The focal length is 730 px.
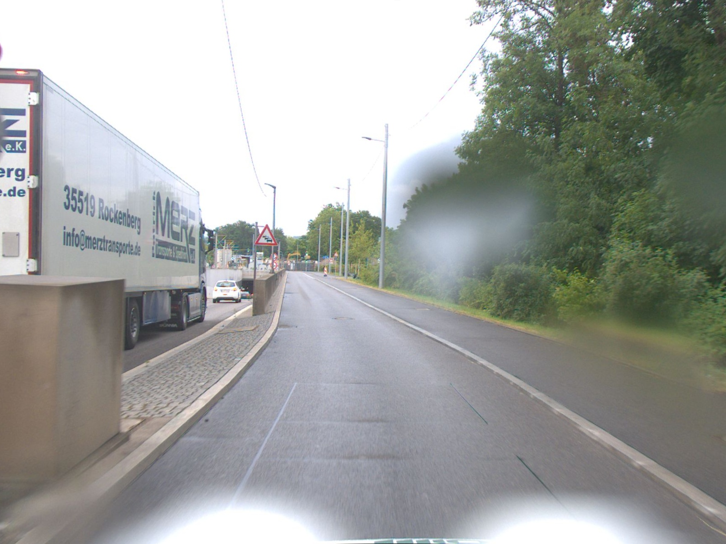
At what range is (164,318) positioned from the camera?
59.9 ft

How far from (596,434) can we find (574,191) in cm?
2190

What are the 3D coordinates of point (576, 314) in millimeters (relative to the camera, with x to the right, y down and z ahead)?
(5532, 1047, 18742)

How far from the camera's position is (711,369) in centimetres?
1115

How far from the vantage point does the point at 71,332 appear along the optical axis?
5020 mm

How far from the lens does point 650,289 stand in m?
14.3

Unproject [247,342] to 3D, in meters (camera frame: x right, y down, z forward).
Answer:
(-2.36, 1.37, 15.11)

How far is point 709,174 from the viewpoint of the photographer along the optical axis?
16.3 m

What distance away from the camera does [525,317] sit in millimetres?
22263

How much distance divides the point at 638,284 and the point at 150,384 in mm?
9683

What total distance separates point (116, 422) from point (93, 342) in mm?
864

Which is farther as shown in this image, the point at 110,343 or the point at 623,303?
the point at 623,303

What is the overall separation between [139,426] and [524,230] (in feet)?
81.9

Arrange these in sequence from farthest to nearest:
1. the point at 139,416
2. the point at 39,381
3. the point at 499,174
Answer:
1. the point at 499,174
2. the point at 139,416
3. the point at 39,381

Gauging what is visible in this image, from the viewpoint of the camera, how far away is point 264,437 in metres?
7.01

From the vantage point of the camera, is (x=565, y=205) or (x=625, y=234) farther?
(x=565, y=205)

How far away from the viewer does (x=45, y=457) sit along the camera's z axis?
4.91 metres

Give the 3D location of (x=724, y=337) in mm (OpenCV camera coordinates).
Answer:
(6343, 1087, 12598)

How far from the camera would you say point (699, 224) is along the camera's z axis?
17526mm

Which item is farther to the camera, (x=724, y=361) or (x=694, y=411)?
(x=724, y=361)

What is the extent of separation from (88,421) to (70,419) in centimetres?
25

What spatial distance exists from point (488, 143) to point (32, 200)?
2673 cm

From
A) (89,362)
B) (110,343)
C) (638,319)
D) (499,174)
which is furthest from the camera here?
(499,174)
